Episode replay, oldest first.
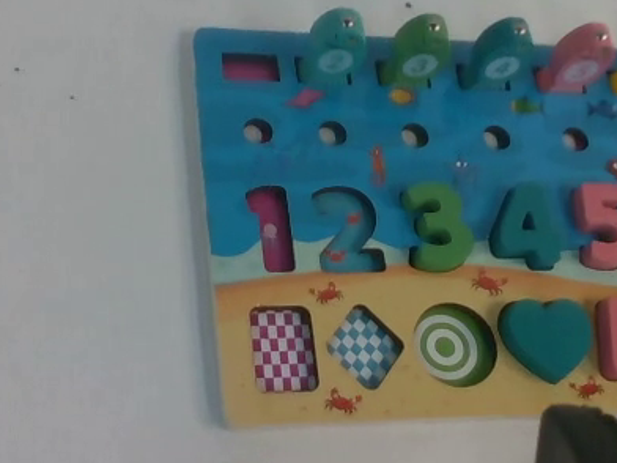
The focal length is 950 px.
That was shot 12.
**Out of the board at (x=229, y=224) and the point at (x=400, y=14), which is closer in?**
the board at (x=229, y=224)

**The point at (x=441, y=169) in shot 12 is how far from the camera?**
~42.1 cm

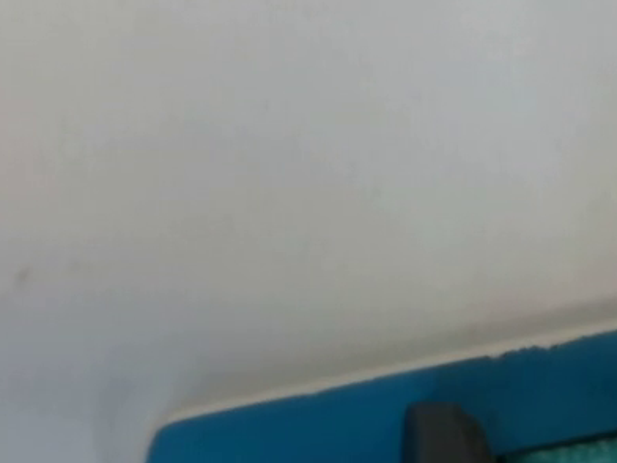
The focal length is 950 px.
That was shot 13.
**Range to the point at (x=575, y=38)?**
~13.4 cm

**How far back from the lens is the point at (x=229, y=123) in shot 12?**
~40.5 cm

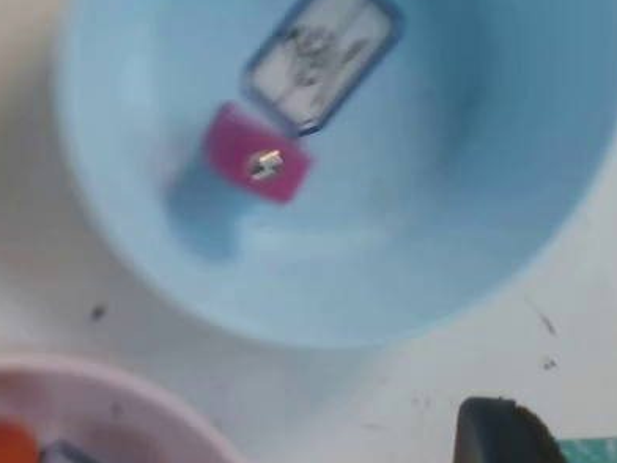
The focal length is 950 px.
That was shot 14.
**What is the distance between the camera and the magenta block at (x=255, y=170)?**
~22.7 cm

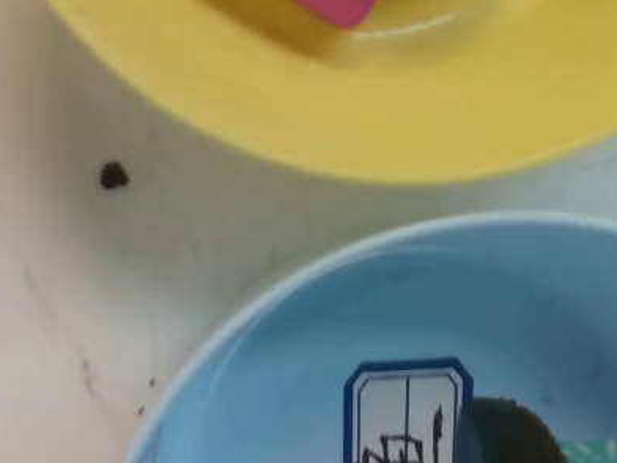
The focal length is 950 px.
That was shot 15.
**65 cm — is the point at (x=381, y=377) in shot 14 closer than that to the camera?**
yes

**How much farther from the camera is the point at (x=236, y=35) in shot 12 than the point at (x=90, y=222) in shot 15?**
25.6 cm

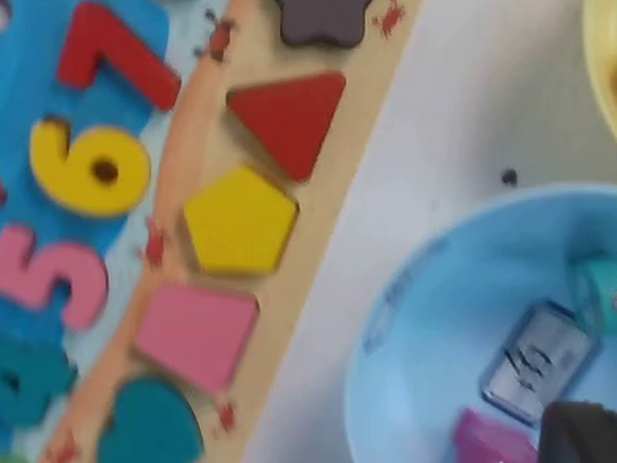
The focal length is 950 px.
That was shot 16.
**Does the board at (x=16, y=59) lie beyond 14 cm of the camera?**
yes

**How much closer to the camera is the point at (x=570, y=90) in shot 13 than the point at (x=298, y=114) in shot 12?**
28.2 cm

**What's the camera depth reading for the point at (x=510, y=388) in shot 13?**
~12.6 cm

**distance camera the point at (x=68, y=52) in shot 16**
~31.1 cm

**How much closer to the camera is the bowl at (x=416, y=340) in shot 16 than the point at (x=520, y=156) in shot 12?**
12.8 cm

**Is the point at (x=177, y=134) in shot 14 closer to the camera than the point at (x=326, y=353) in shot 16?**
yes

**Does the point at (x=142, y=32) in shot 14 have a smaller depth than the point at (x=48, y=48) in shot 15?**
no

